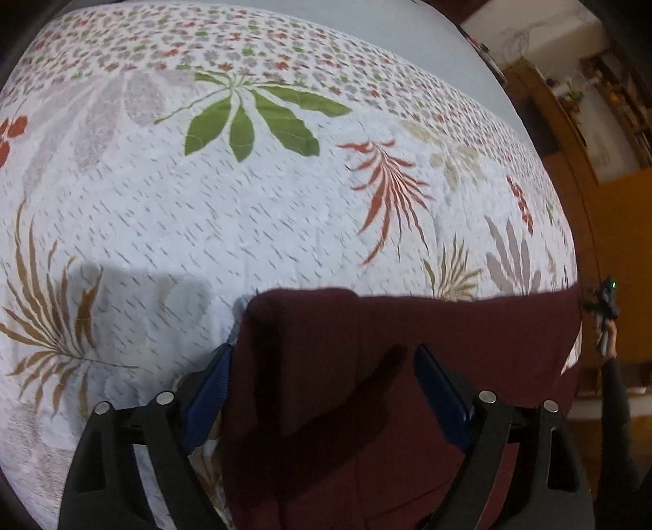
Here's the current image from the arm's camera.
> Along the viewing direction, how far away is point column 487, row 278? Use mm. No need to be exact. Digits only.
211
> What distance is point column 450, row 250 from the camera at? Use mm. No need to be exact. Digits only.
192
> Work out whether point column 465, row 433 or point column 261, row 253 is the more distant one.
point column 261, row 253
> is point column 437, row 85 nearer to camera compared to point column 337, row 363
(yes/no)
no
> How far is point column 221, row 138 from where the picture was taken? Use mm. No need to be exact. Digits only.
116
